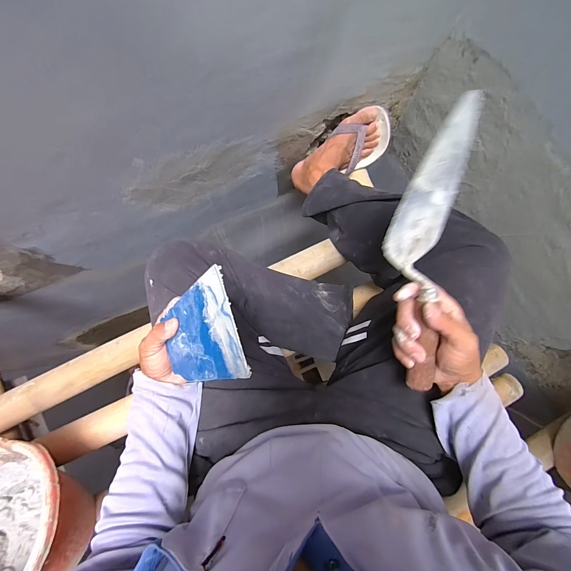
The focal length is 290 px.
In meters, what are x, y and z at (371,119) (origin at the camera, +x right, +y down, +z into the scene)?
(0.179, -0.340, 0.613)

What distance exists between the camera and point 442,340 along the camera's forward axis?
0.32 m

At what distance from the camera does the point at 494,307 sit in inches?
13.80

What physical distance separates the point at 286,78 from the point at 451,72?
0.32 metres

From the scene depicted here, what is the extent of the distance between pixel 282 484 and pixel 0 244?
0.66 metres

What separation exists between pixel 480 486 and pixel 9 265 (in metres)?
0.90

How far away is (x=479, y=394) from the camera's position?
316mm

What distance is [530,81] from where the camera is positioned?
45.7cm

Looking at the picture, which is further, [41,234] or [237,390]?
[41,234]

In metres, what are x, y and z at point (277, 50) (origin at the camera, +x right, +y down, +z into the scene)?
(-0.010, -0.334, 0.435)

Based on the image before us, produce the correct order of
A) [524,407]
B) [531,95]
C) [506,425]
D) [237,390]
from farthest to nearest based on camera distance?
[524,407] > [531,95] > [237,390] > [506,425]

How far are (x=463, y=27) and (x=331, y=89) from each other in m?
0.23

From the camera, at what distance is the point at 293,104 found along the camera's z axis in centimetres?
54.0

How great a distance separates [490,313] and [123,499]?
1.604 feet

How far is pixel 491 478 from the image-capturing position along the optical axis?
312 millimetres

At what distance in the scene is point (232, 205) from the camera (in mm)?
792

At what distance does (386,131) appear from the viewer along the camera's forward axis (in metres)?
0.62

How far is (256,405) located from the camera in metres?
0.42

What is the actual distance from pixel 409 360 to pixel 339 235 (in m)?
0.31

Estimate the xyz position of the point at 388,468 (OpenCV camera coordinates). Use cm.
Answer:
(11.8, 20.8, 31.5)

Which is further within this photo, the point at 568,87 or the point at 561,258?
the point at 561,258

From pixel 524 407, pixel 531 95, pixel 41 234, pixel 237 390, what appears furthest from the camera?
pixel 524 407

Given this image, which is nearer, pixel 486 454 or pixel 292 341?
pixel 486 454
